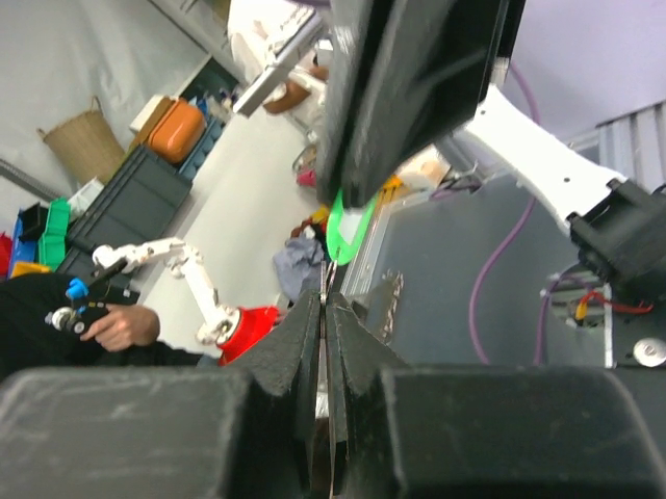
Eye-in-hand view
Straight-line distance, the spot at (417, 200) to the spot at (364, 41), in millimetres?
About 773 mm, straight-line.
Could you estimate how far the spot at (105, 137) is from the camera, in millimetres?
Maybe 2061 mm.
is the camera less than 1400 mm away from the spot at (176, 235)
Nope
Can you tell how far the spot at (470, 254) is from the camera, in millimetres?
The depth is 676 mm.
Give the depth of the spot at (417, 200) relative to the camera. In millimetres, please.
Close to 865 mm.
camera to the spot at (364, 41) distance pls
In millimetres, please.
That's 114 mm.
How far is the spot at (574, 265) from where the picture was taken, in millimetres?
530 mm.
